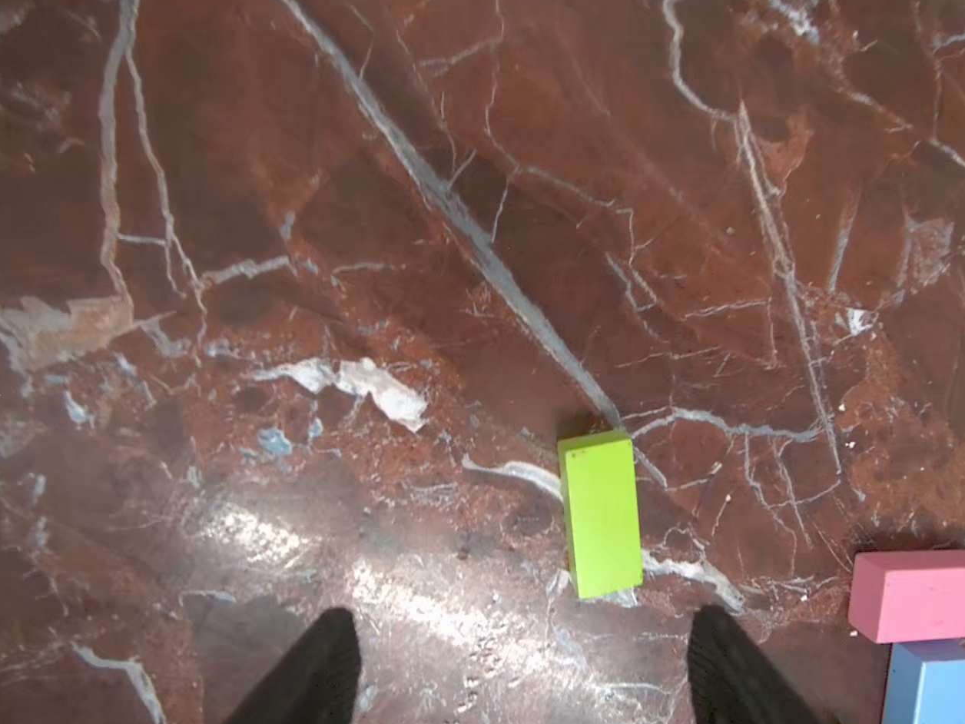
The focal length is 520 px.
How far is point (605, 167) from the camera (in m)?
0.180
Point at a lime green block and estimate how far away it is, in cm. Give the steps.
Position in the image: (596, 460)
Edge pixels: (594, 434), (609, 592)
Size in the image = √((609 - 594)² + (592 - 434)²) = 159 px
Real size ≈ 5.3 cm
Depth = focal length · real size / size in the image = 520 · 5.3 / 159 = 17.3 cm
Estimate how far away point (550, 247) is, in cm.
17.9
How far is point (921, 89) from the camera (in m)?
0.202
